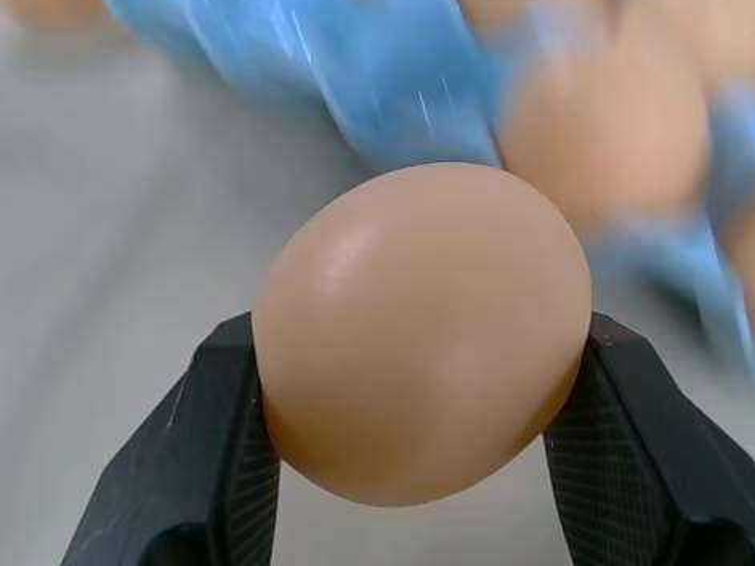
(1) Edge to edge, how wide is the loose eggs at column 422, row 332?
Solution: The real-world width of the loose eggs at column 422, row 332 is close to 4.0 centimeters.
(2) Depth estimate for the loose eggs at column 422, row 332, please.
Solution: The camera depth at the loose eggs at column 422, row 332 is 6.9 centimeters.
